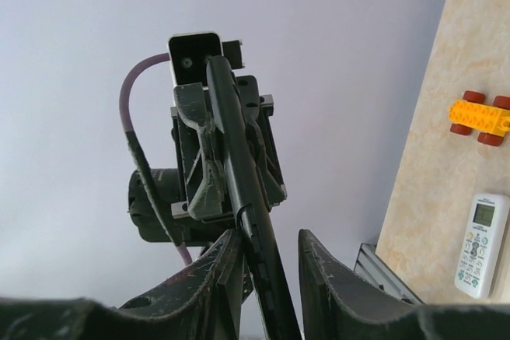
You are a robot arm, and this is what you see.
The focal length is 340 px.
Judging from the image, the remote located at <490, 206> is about 129 millimetres long.
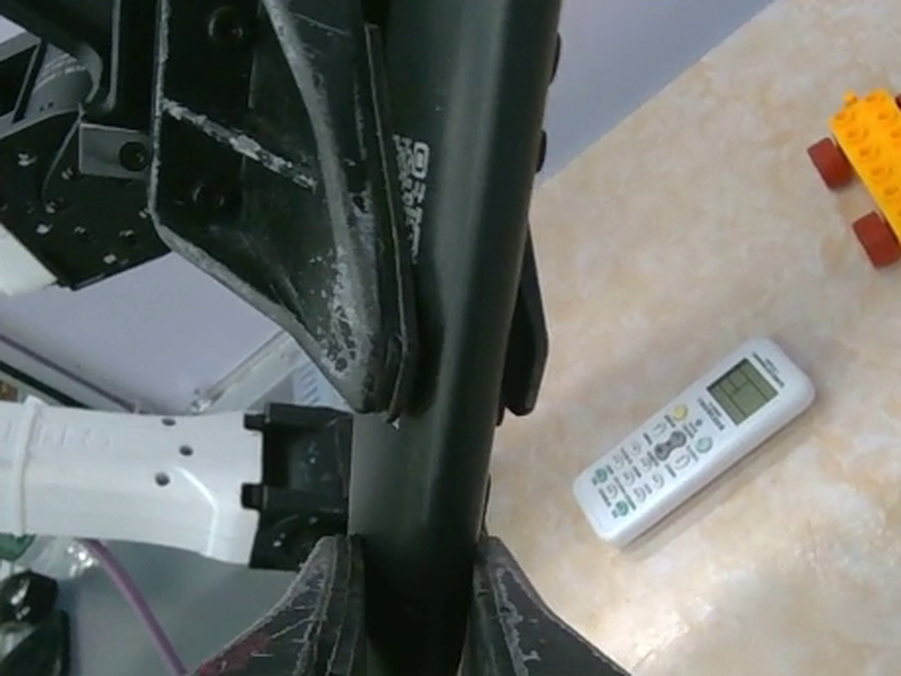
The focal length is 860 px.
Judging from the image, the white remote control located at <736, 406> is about 129 millimetres long.
